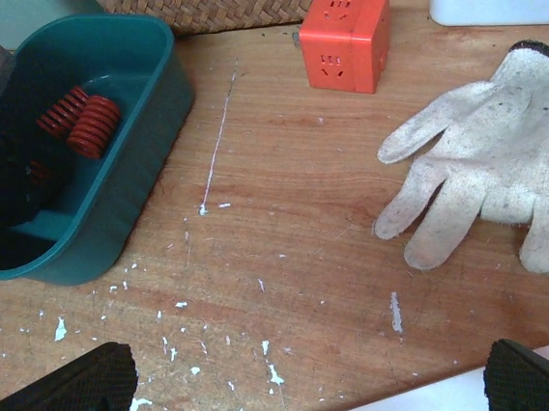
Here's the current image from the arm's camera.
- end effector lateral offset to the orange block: Right 0.023 metres.
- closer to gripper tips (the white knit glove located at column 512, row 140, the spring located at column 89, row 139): The white knit glove.
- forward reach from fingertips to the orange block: 0.247 metres.
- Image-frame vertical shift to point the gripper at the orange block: Up.
